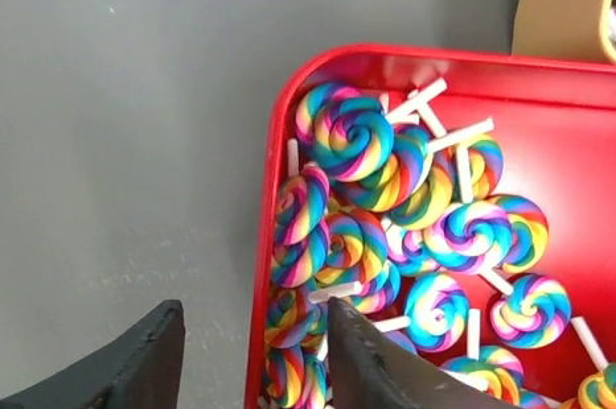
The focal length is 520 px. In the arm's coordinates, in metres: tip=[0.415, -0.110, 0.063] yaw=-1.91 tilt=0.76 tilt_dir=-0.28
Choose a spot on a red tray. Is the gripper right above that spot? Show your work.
Red tray: pixel (579, 132)
Where the gripper would land: (256, 300)
Gap right in the picture ≈ 0.108 m
Gap up in the picture ≈ 0.054 m
Picture right, in the arm's axes = (cos(yaw), sin(yaw)) = (cos(-1.91), sin(-1.91)) = (-0.333, -0.943)
Picture up, in the arm's axes = (-sin(yaw), cos(yaw)) = (0.943, -0.333)
Move = gap right * picture right + gap up * picture up = 0.108 * (-0.333, -0.943) + 0.054 * (0.943, -0.333) = (0.015, -0.120) m
Target = tip + move = (0.415, -0.110) + (0.015, -0.120) = (0.430, -0.230) m
Length of the move = sqrt(0.015^2 + (-0.120)^2) = 0.121 m
Lined up (within 0.02 m)? 0.121 >= 0.02, so no
